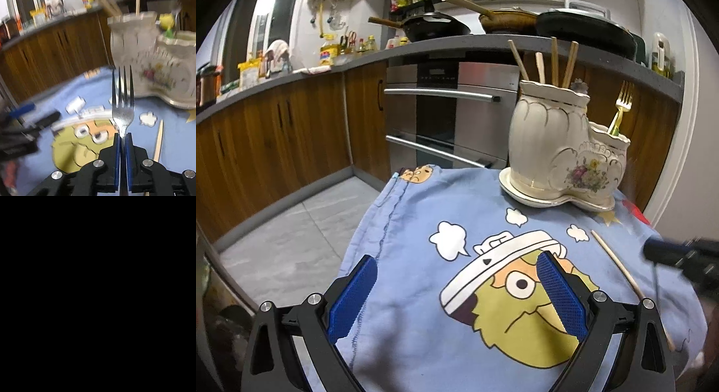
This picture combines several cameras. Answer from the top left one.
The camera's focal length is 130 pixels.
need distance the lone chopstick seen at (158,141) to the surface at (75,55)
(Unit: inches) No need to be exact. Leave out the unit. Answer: 53
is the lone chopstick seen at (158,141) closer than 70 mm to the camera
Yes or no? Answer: no
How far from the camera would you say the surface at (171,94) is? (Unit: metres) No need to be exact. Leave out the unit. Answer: 0.18
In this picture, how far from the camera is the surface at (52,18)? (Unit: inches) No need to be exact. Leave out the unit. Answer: 56
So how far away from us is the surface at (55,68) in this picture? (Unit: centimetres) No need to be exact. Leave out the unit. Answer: 136
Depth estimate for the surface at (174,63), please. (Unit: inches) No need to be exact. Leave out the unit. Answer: 6
